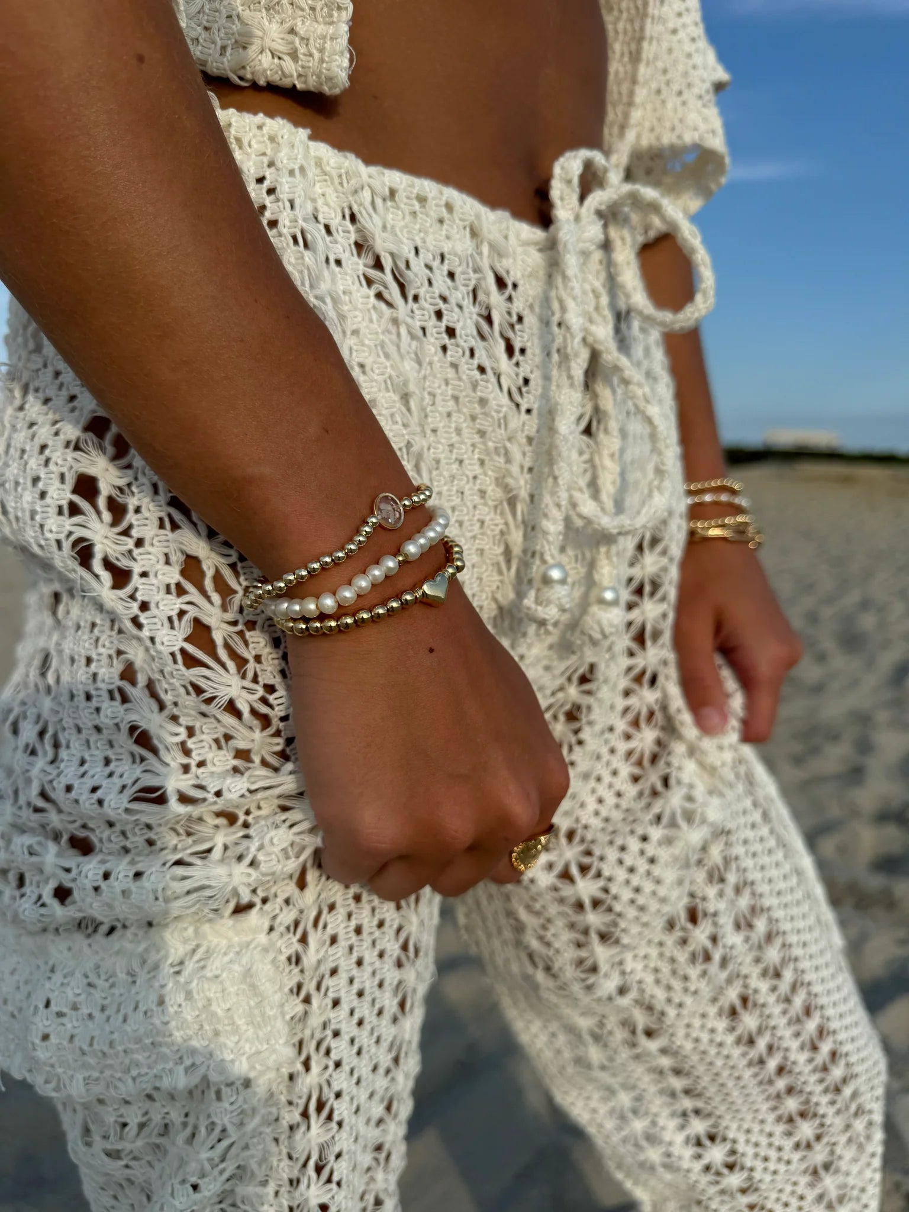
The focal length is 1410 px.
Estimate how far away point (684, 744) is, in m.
0.612
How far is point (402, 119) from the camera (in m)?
0.521
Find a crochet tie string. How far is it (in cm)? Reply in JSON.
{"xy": [599, 342], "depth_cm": 55.1}
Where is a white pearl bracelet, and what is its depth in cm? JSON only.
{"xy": [361, 578], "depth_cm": 43.4}
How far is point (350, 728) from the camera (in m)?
0.439
